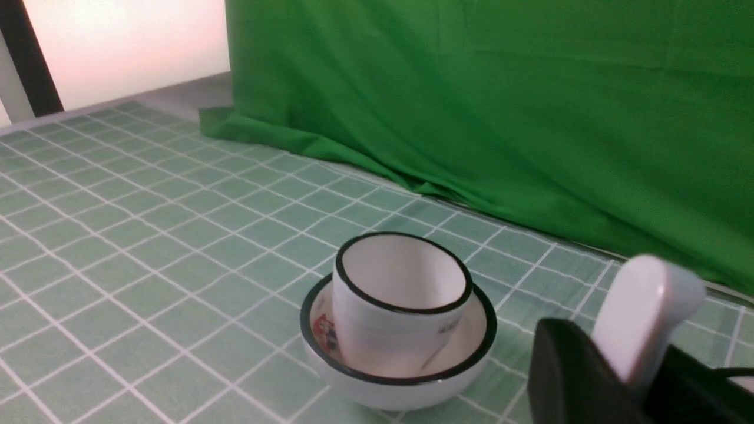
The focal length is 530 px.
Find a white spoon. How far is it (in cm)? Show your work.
Pixel: (655, 295)
Opposite edges: (612, 367), (673, 264)
Span in the image = √((673 − 612)² + (367 − 264)²) = 120 px
Physical span ≈ 2.1 cm
Depth = focal length × physical span ÷ span in the image = 530 × 2.1 ÷ 120 = 9.3 cm
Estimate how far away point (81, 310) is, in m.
0.389
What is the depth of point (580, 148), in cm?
45.1
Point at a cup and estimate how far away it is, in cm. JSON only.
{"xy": [402, 280], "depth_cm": 32.5}
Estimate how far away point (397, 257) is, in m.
0.324
